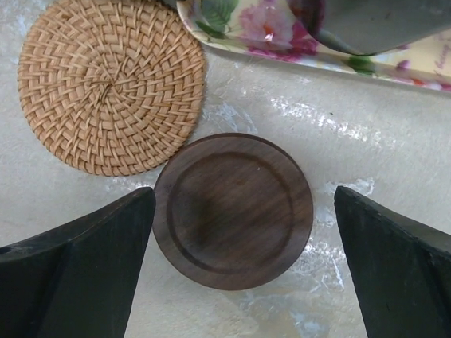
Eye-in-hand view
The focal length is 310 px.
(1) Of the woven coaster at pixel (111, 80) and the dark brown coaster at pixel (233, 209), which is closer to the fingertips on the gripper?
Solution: the dark brown coaster
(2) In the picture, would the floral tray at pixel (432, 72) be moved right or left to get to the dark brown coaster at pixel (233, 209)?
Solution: left
